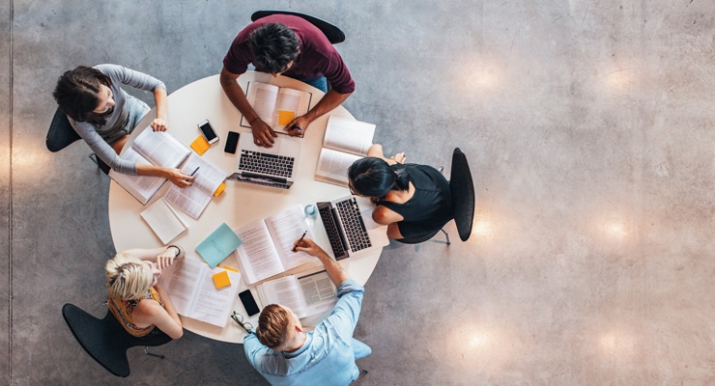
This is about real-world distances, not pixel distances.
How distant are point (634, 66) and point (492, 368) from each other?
2.36m

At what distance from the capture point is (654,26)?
352cm

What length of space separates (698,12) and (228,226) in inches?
141

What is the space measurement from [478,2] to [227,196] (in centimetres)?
227

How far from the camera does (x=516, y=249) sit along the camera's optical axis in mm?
3395

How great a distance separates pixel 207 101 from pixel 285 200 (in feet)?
2.12

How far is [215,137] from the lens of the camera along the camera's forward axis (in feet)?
8.16

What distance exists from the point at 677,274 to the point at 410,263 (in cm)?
188

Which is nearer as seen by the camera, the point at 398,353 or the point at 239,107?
the point at 239,107

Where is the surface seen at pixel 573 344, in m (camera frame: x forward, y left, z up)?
(3.37, -1.48, -1.05)

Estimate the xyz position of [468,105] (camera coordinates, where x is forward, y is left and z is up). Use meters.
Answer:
(3.45, -0.78, 0.62)

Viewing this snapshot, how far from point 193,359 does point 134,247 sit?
1.18 m

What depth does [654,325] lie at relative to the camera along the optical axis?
3.39 metres

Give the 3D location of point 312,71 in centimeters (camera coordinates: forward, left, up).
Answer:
(248, 23, 61)

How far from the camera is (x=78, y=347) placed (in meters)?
3.23

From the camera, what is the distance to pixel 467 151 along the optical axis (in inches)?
136

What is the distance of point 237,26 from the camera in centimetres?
342

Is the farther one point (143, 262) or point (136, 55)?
point (136, 55)

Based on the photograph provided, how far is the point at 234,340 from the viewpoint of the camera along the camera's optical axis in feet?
7.96

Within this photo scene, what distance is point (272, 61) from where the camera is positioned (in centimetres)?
209
